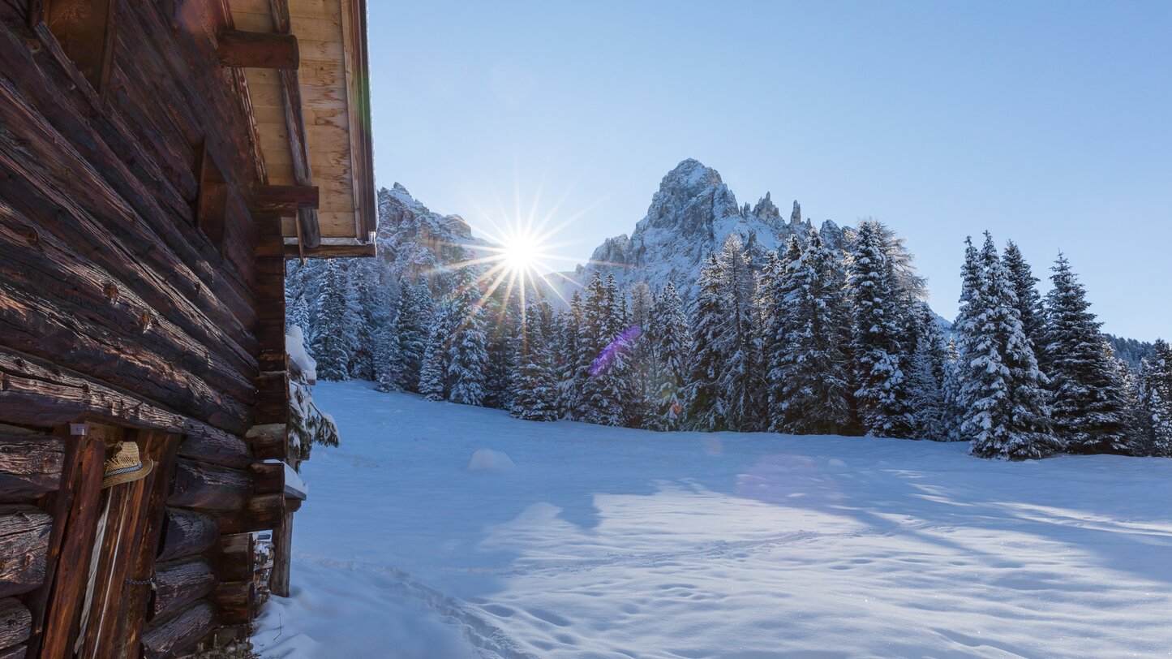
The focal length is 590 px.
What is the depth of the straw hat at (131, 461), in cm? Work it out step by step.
Opposite edges: (104, 464), (154, 464)
Physical span ≈ 23.6 cm
Span in pixels = 154 - 104 = 50 px
Distance = focal length · physical span / span in pixels = 590 · 23.6 / 50 = 278.5 cm
